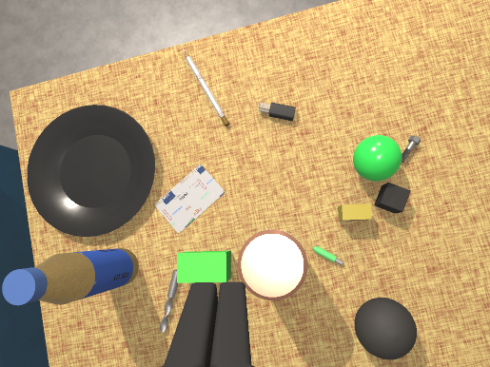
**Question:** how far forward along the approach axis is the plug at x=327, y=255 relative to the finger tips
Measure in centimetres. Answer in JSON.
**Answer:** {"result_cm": 23.0}

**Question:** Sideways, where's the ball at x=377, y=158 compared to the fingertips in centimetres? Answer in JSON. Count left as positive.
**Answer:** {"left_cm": -15.0}

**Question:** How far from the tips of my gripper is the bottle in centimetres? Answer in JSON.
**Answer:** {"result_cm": 26.5}

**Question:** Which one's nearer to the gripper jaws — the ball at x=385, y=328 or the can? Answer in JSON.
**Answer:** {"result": "can"}

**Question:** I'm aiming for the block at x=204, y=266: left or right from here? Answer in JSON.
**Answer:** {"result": "left"}

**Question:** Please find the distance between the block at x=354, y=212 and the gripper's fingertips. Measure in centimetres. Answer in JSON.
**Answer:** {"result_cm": 30.8}

